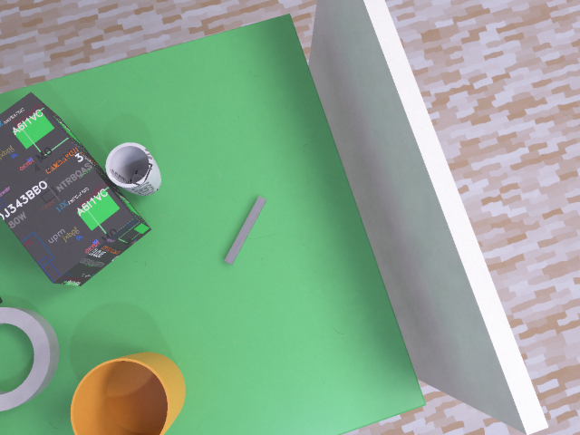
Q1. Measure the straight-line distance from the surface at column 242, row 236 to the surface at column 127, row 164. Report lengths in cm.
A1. 15.7

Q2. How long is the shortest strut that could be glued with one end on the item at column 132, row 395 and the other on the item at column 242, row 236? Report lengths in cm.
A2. 12.6

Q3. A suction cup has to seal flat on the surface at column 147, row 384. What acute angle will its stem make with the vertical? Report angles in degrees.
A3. 0

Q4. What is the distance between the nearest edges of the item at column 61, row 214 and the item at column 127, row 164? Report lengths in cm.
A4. 0.6

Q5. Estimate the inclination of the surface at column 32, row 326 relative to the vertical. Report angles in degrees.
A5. 90

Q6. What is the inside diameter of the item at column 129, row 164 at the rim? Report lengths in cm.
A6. 4.2

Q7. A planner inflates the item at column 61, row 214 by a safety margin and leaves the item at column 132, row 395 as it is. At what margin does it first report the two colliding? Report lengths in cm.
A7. 9.7

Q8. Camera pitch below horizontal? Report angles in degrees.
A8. 80

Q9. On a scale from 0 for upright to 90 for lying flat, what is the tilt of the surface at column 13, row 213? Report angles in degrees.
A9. 90

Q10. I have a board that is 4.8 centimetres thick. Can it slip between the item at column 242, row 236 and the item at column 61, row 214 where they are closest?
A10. yes

